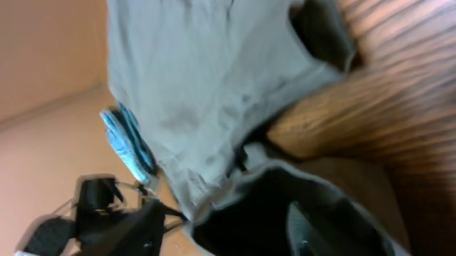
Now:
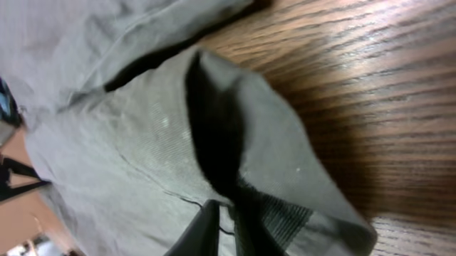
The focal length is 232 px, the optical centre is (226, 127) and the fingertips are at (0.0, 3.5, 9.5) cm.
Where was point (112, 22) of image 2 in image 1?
[236, 108]
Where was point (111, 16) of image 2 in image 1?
[235, 105]
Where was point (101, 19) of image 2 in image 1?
[229, 108]
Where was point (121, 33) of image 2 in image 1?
[242, 116]
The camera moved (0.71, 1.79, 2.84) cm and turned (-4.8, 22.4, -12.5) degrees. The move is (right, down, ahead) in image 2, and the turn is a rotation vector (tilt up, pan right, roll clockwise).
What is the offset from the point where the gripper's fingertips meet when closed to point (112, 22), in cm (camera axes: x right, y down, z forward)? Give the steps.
Match in image 1: (236, 108)
Lens distortion: small
Without the rotation = (236, 108) rotated by (4.8, -22.4, 12.5) degrees = (149, 79)
Parallax in y = 79 - 22 = 57 px
Pixels from centre = 79 - 127 = -48 px
Depth = (focal length · move down - pixels from centre · move ahead) / parallax = (232 · 1.79 - (-48) · 2.84) / 57 = (415.28 - (-136.32)) / 57 = 551.6 / 57 = 9.7 cm
Right of the camera = (x - centre x) · depth / focal length = (112 - 226) · 9.7 / 232 = -4.8 cm
Down from the camera = (y - centre y) · depth / focal length = (22 - 127) · 9.7 / 232 = -4.4 cm
Offset = (right, down, depth) - fingertips = (-4.8, -4.4, 9.7) - (0.0, 3.5, 9.5) = (-4.8, -7.9, 0.2) cm
Between the fingers? no
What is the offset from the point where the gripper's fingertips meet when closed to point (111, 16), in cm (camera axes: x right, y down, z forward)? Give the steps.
Match in image 1: (235, 105)
Lens distortion: small
Without the rotation = (235, 105) rotated by (4.8, -22.4, 12.5) degrees = (148, 75)
Parallax in y = 75 - 16 = 59 px
Pixels from centre = 75 - 127 = -52 px
Depth = (focal length · move down - pixels from centre · move ahead) / parallax = (232 · 1.79 - (-52) · 2.84) / 59 = (415.28 - (-147.68)) / 59 = 562.96 / 59 = 9.5 cm
Right of the camera = (x - centre x) · depth / focal length = (111 - 226) · 9.5 / 232 = -4.7 cm
Down from the camera = (y - centre y) · depth / focal length = (16 - 127) · 9.5 / 232 = -4.5 cm
Offset = (right, down, depth) - fingertips = (-4.7, -4.5, 9.5) - (0.0, 3.5, 9.5) = (-4.7, -8.0, 0.0) cm
Between the fingers? no
